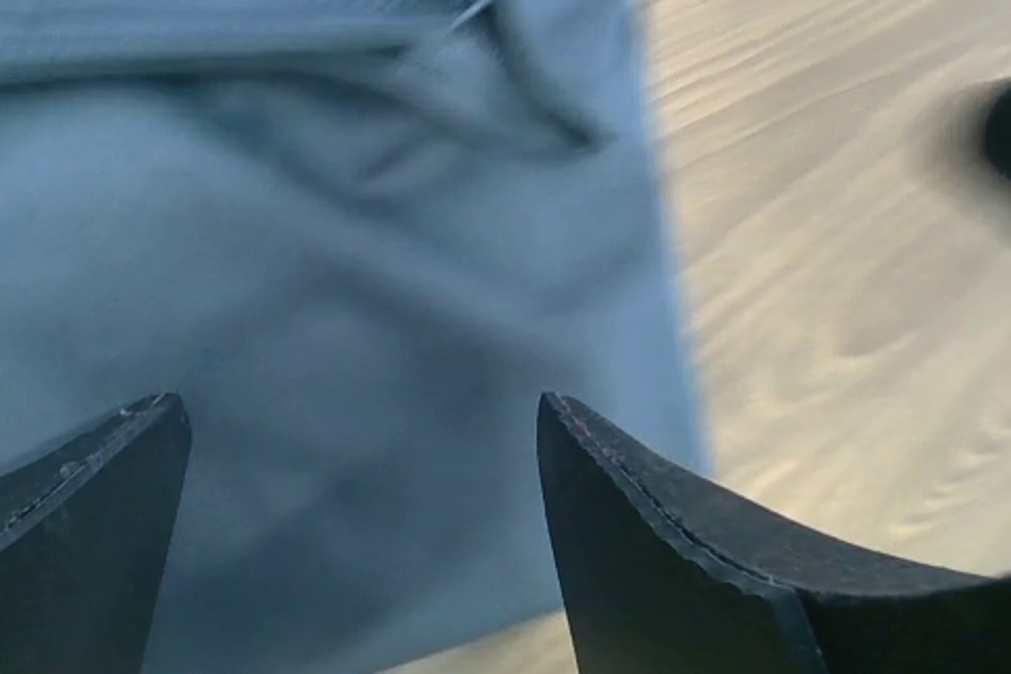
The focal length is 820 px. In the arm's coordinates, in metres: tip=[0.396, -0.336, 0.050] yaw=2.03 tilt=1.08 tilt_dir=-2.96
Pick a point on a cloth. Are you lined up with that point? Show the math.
Cloth: at (246, 119)
Where the gripper would land if lowered vertically: (330, 413)
Error right in the image ≈ -0.019 m
Error up in the image ≈ 0.057 m
Image right, in the arm's axes = (cos(yaw), sin(yaw)) = (cos(2.03), sin(2.03)) = (-0.443, 0.896)
Image up, in the arm's axes = (-sin(yaw), cos(yaw)) = (-0.896, -0.443)
Move = error right × image right + error up × image up = -0.019 × (-0.443, 0.896) + 0.057 × (-0.896, -0.443) = (-0.043, -0.042) m
Goal = tip + move = (0.396, -0.336) + (-0.043, -0.042) = (0.353, -0.378) m
Distance to move = √((-0.043)² + (-0.042)²) = 0.060 m
Lined up (within 0.02 m)? 0.060 ≥ 0.02, so no
